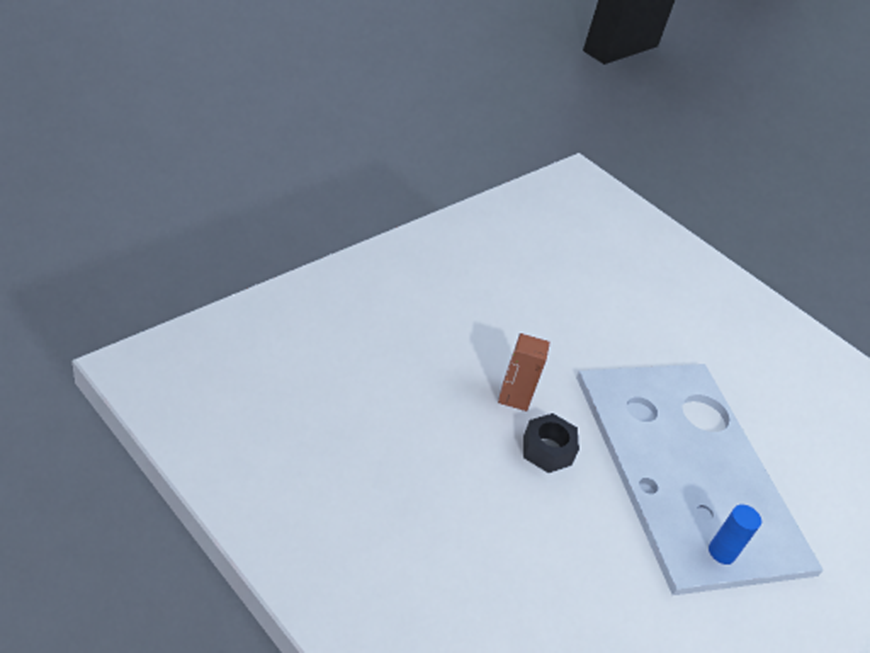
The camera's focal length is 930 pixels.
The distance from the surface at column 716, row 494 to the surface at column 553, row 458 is 132 mm.
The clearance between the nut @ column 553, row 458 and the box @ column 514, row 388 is 21 mm.
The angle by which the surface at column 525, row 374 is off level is 90°.
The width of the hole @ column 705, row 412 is 41 mm.
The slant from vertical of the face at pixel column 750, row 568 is 89°.
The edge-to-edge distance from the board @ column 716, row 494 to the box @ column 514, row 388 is 46 mm.
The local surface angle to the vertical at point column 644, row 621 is 90°.
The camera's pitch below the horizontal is 43°.
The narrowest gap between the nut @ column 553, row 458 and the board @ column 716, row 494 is 30 mm.
